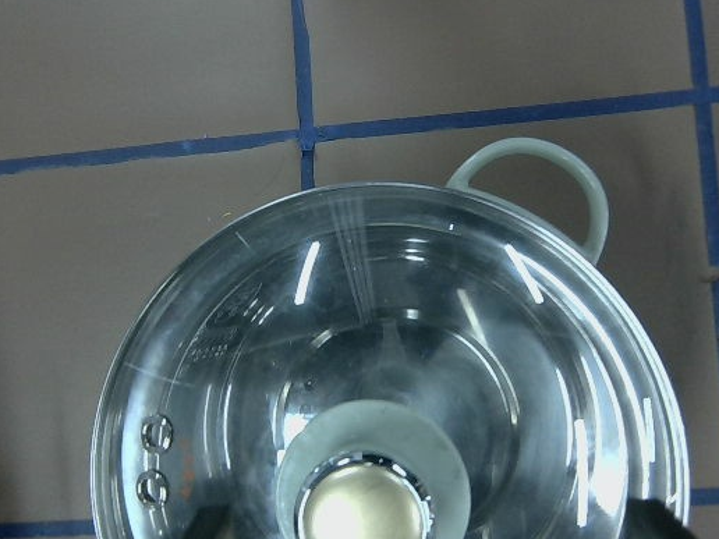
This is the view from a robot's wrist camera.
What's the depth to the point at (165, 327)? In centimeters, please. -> Maybe 28.2 centimeters.
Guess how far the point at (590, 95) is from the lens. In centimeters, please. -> I'd say 39.3 centimeters.
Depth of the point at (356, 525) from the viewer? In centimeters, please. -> Maybe 20.1 centimeters.
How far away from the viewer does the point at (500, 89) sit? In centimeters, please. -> It's 39.9 centimeters away.
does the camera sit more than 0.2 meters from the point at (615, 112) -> yes
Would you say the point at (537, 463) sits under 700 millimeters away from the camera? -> yes
